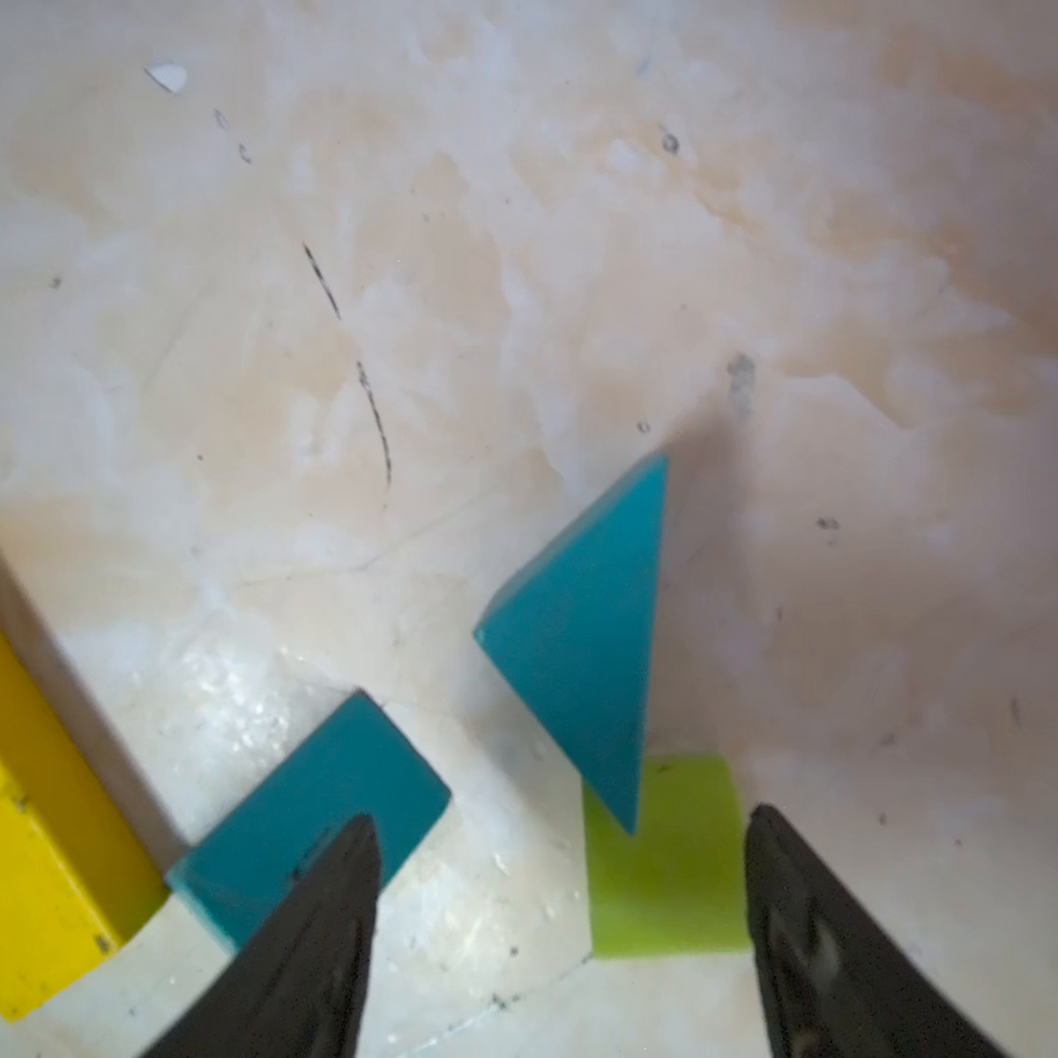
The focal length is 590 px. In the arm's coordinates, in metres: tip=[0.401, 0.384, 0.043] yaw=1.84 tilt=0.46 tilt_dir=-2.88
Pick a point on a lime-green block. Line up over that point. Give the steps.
Lime-green block: pixel (674, 861)
Going straight down, the gripper lands at: (555, 783)
Error right in the picture ≈ 0.021 m
Error up in the picture ≈ -0.006 m
Picture right, in the arm's axes = (cos(yaw), sin(yaw)) = (cos(1.84), sin(1.84)) = (-0.266, 0.964)
Picture up, in the arm's axes = (-sin(yaw), cos(yaw)) = (-0.964, -0.266)
Move = error right × picture right + error up × picture up = 0.021 × (-0.266, 0.964) + (-0.006) × (-0.964, -0.266) = (0.000, 0.022) m
Target = tip + move = (0.401, 0.384) + (0.000, 0.022) = (0.401, 0.406) m
Distance to move = √(0.000² + 0.022²) = 0.022 m
Lined up to begin with (within 0.02 m)? 0.022 ≥ 0.02, so no
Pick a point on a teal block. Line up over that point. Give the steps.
Teal block: pixel (316, 817)
Going straight down, the gripper lands at: (555, 783)
Error right in the picture ≈ -0.044 m
Error up in the picture ≈ -0.001 m
Picture right, in the arm's axes = (cos(yaw), sin(yaw)) = (cos(1.84), sin(1.84)) = (-0.266, 0.964)
Picture up, in the arm's axes = (-sin(yaw), cos(yaw)) = (-0.964, -0.266)
Move = error right × picture right + error up × picture up = -0.044 × (-0.266, 0.964) + (-0.001) × (-0.964, -0.266) = (0.013, -0.042) m
Target = tip + move = (0.401, 0.384) + (0.013, -0.042) = (0.414, 0.342) m
Distance to move = √(0.013² + (-0.042)²) = 0.044 m
Lined up to begin with (within 0.02 m)? 0.044 ≥ 0.02, so no
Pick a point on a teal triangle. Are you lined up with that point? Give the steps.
Teal triangle: pixel (581, 641)
Going straight down, the gripper lands at: (555, 783)
Error right in the picture ≈ 0.004 m
Error up in the picture ≈ 0.033 m
Picture right, in the arm's axes = (cos(yaw), sin(yaw)) = (cos(1.84), sin(1.84)) = (-0.266, 0.964)
Picture up, in the arm's axes = (-sin(yaw), cos(yaw)) = (-0.964, -0.266)
Move = error right × picture right + error up × picture up = 0.004 × (-0.266, 0.964) + 0.033 × (-0.964, -0.266) = (-0.033, -0.005) m
Target = tip + move = (0.401, 0.384) + (-0.033, -0.005) = (0.368, 0.379) m
Distance to move = √((-0.033)² + (-0.005)²) = 0.033 m
Lined up (within 0.02 m)? 0.033 ≥ 0.02, so no
